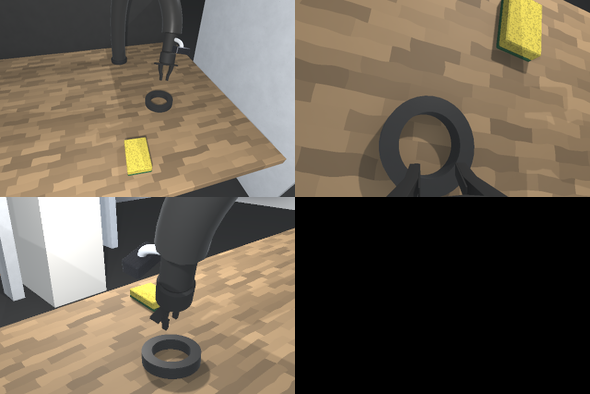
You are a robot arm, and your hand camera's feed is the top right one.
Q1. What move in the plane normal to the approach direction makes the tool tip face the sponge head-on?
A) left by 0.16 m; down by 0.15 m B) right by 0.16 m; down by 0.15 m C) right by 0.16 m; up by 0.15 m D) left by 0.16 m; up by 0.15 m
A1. C

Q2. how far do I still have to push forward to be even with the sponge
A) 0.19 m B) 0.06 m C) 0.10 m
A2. A

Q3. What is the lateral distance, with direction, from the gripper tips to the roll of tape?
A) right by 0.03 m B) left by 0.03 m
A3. A

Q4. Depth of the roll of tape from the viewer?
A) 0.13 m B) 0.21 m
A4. B

